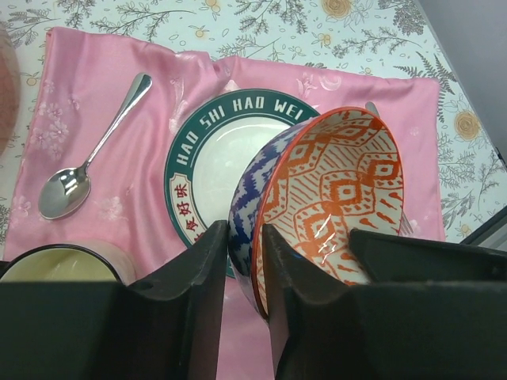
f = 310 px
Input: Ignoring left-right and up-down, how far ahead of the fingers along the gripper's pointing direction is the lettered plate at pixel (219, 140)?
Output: Around 6.7 inches to go.
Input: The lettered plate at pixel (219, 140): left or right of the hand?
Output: Left, no doubt.
